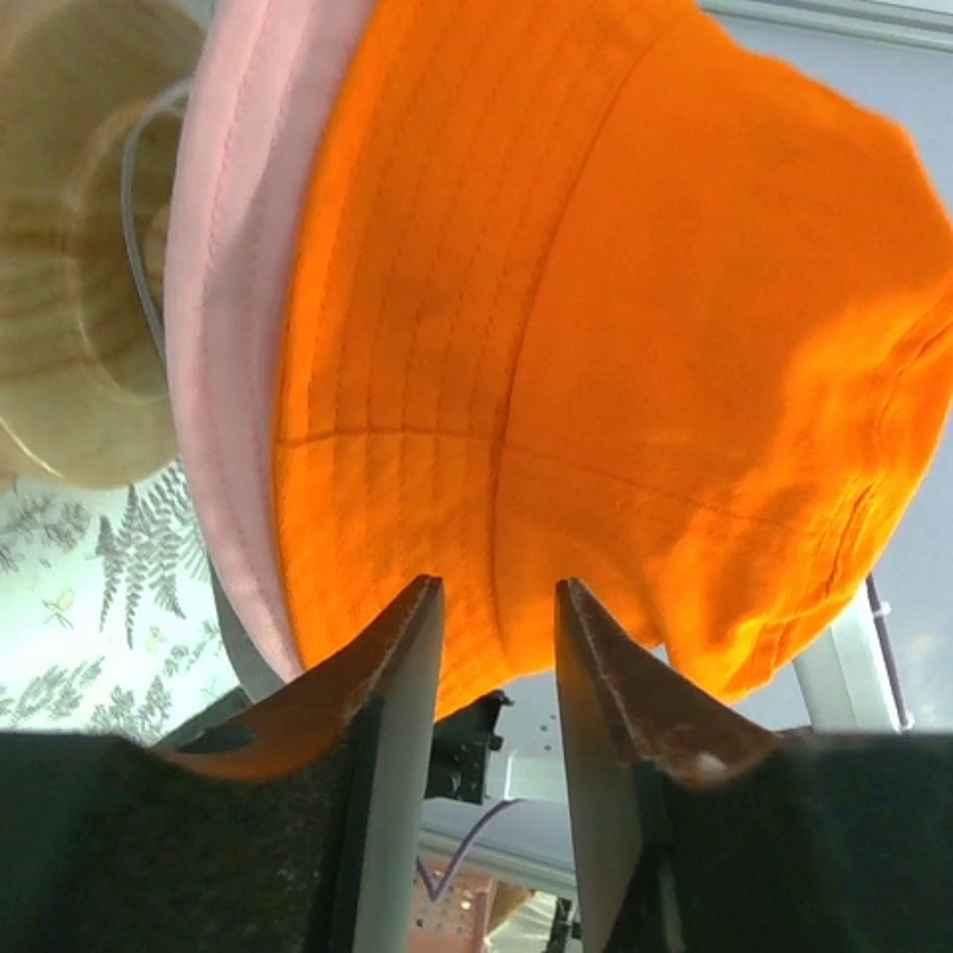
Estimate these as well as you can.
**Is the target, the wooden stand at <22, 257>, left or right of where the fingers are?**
Should be left.

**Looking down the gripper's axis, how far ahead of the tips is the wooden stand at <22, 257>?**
9.0 centimeters forward.

